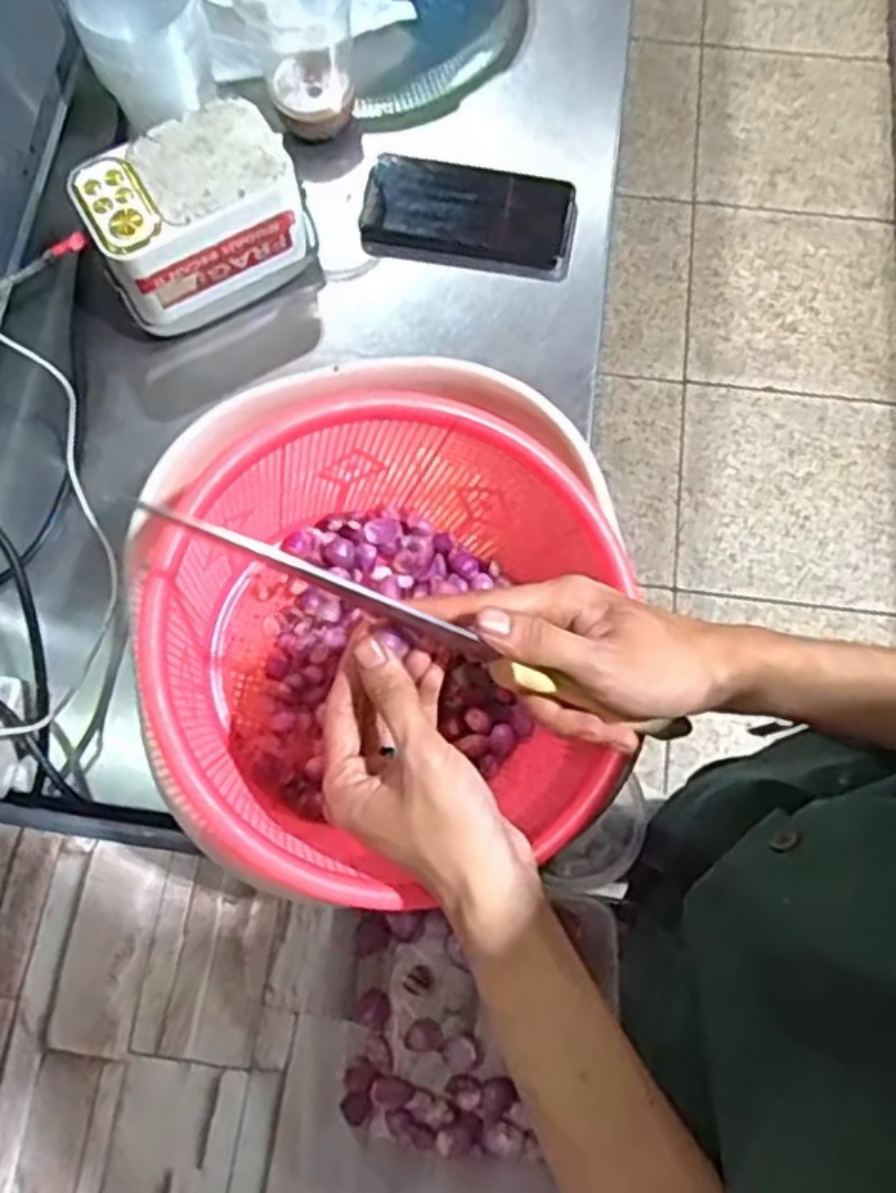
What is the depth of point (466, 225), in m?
0.686
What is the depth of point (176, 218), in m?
0.605
